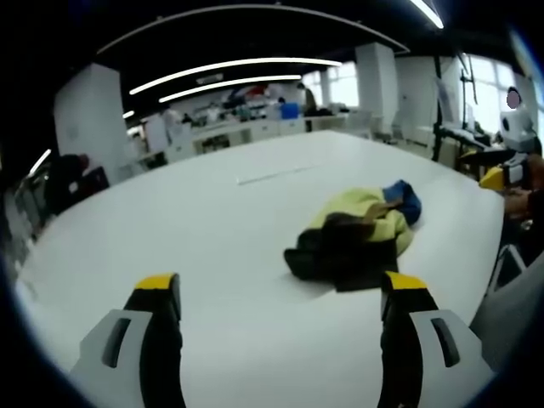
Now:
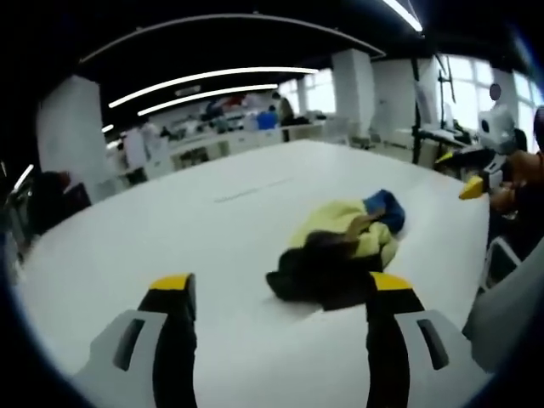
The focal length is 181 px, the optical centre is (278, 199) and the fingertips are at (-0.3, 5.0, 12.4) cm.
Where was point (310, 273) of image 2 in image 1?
[328, 252]
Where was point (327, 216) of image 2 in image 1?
[346, 201]
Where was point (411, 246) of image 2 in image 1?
[426, 240]
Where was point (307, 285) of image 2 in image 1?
[324, 264]
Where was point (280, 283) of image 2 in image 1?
[298, 260]
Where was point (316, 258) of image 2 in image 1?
[334, 239]
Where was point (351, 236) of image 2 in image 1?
[369, 219]
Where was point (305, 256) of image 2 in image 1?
[323, 236]
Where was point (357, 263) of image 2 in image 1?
[373, 246]
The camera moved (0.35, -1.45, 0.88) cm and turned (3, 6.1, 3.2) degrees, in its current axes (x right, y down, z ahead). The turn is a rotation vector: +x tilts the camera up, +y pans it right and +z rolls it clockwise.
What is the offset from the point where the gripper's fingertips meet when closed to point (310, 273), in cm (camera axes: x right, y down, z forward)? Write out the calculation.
Match in image 1: (328, 252)
Lens distortion: too large to triangulate
Depth ~ 19.2 cm
Right of the camera ~ 3.7 cm
Down from the camera ~ 8.5 cm
From the fingertips = (right, down, depth) - fingertips = (3.7, 8.5, 19.2) - (-0.3, 5.0, 12.4) = (4.0, 3.5, 6.8) cm
Would the fingertips close on that exact spot? no
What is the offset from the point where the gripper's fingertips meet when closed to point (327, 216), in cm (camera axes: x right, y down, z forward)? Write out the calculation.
Match in image 1: (346, 201)
Lens distortion: small
Corrected for the turn = (346, 201) rotated by (-3, -6.1, -3.2) degrees = (325, 207)
Parallax in y = 207 - 216 = -9 px, too small to triangulate
Depth ~ 27.2 cm
Right of the camera ~ 7.6 cm
Down from the camera ~ 2.7 cm
From the fingertips = (right, down, depth) - fingertips = (7.6, 2.7, 27.2) - (-0.3, 5.0, 12.4) = (7.9, -2.3, 14.8) cm
Would the fingertips close on that exact spot? no
